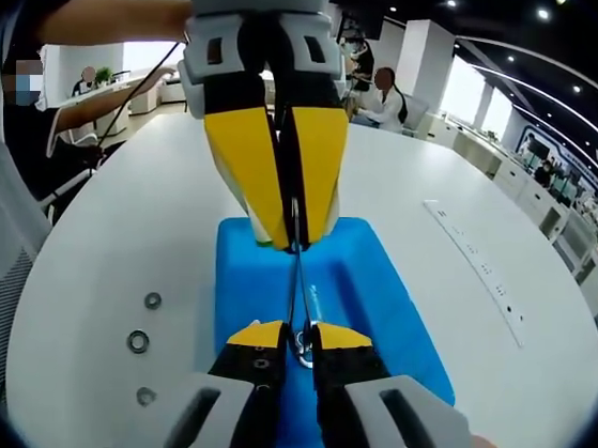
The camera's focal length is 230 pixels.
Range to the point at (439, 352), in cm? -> 14.9cm
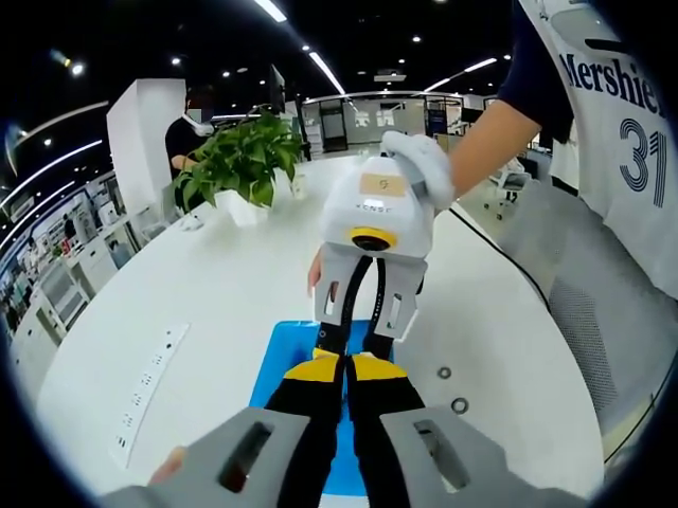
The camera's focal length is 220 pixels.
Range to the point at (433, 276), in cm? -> 33.9cm
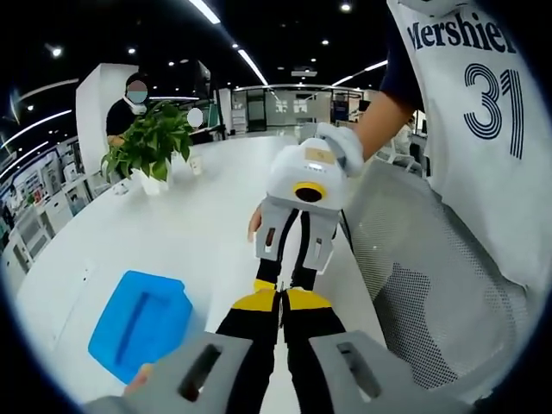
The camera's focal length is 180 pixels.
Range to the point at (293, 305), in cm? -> 8.8cm
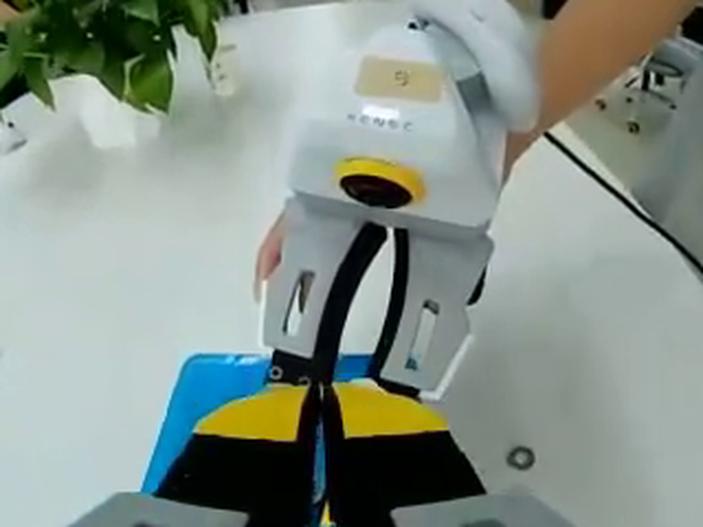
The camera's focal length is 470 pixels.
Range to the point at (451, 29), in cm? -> 13.4cm
